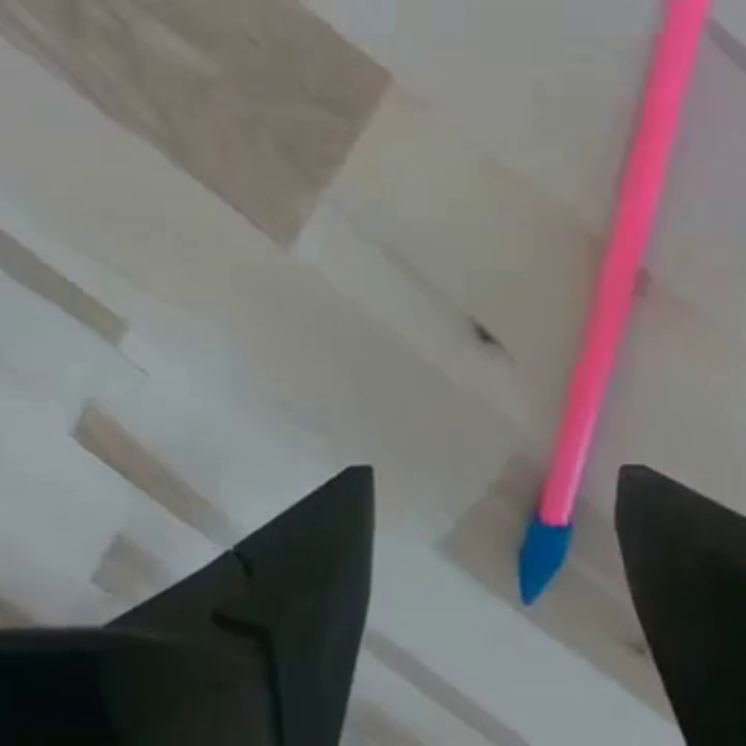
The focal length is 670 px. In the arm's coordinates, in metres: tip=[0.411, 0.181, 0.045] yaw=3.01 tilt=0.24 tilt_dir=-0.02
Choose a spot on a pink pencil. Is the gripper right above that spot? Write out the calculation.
Pink pencil: at (616, 291)
Going straight down, the gripper lands at: (531, 373)
Gap right in the picture ≈ 0.017 m
Gap up in the picture ≈ 0.020 m
Picture right, in the arm's axes = (cos(yaw), sin(yaw)) = (cos(3.01), sin(3.01)) = (-0.991, 0.131)
Picture up, in the arm's axes = (-sin(yaw), cos(yaw)) = (-0.131, -0.991)
Move = gap right × picture right + gap up × picture up = 0.017 × (-0.991, 0.131) + 0.020 × (-0.131, -0.991) = (-0.019, -0.018) m
Goal = tip + move = (0.411, 0.181) + (-0.019, -0.018) = (0.392, 0.163) m
Length of the move = √((-0.019)² + (-0.018)²) = 0.026 m
Lined up (within 0.02 m)? 0.026 ≥ 0.02, so no
